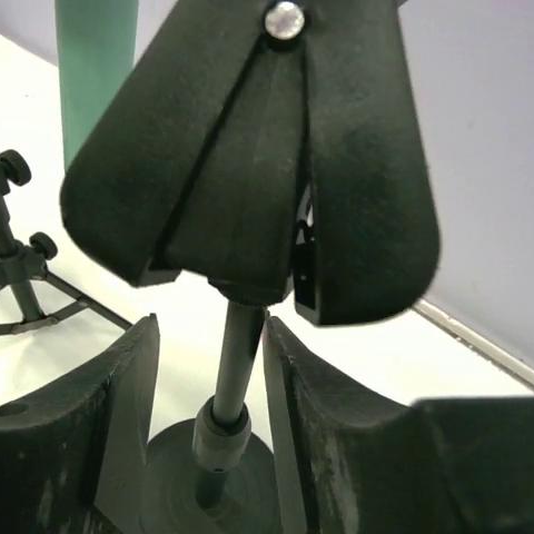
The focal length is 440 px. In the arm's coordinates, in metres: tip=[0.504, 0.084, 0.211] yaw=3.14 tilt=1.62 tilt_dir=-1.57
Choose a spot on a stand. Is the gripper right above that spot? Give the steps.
Stand: pixel (16, 264)
Going straight down, the gripper lands at: (186, 490)
Offset right in the image ≈ -0.123 m
Offset up in the image ≈ 0.114 m
Image right, in the arm's axes = (cos(yaw), sin(yaw)) = (cos(3.14), sin(3.14)) = (-1.000, 0.002)
Image up, in the arm's axes = (-sin(yaw), cos(yaw)) = (-0.002, -1.000)
Move = offset right · image right + offset up · image up = -0.123 · (-1.000, 0.002) + 0.114 · (-0.002, -1.000) = (0.123, -0.114) m
Target = tip + move = (0.504, 0.084) + (0.123, -0.114) = (0.627, -0.030) m
Distance to move = √(0.123² + (-0.114)²) = 0.168 m
Lined up (within 0.02 m)? 0.168 ≥ 0.02, so no
